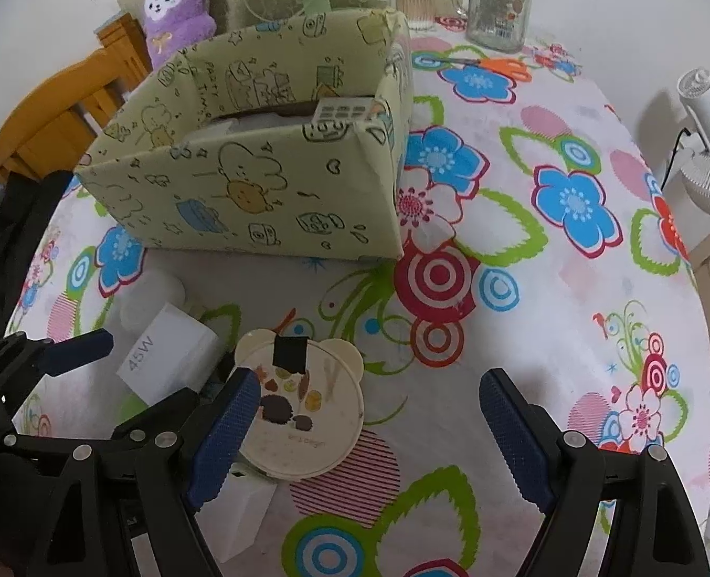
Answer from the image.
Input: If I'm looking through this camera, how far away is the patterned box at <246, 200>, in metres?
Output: around 0.142 metres
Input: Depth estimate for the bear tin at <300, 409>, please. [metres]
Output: around 0.151 metres
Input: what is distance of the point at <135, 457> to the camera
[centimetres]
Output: around 6.4 centimetres
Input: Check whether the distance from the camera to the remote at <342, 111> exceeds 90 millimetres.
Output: yep
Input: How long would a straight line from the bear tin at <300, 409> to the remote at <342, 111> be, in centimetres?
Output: around 20.2 centimetres
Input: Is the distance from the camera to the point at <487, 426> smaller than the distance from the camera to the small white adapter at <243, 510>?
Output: nope
